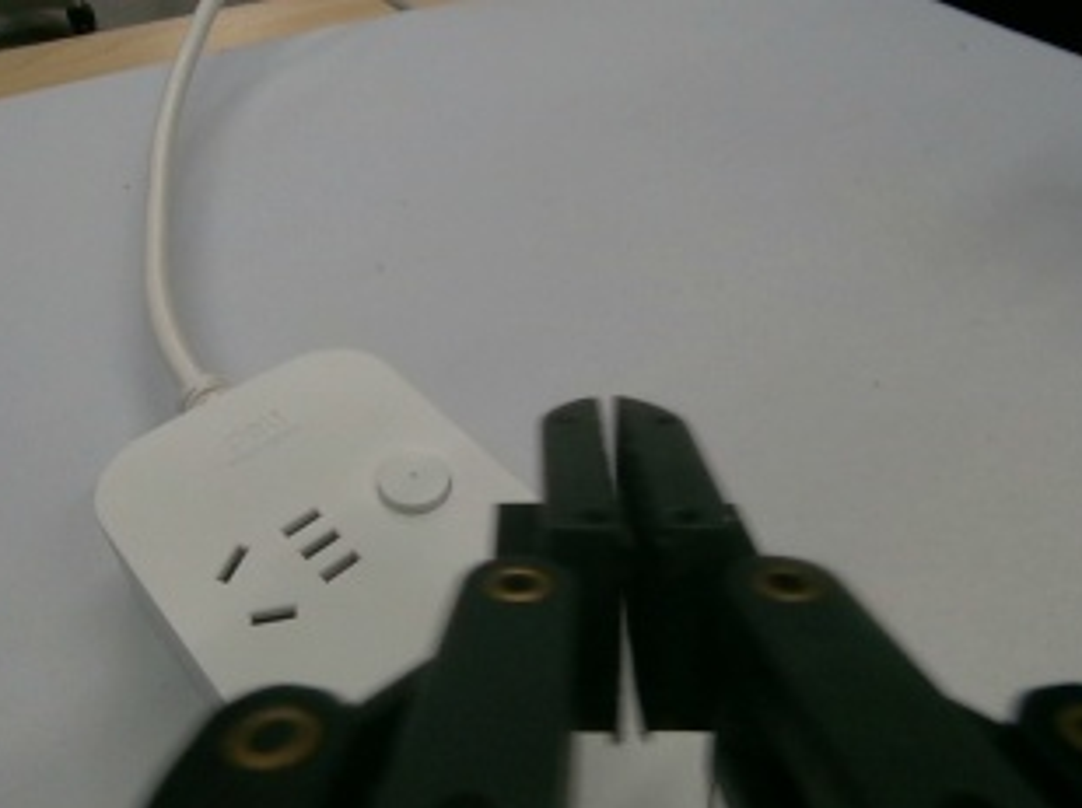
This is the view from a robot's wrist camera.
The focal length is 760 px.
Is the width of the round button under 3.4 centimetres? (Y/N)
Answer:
Y
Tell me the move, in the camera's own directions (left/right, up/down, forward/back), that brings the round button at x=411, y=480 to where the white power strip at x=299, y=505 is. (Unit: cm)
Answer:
left: 2.1 centimetres; down: 0.4 centimetres; back: 0.4 centimetres
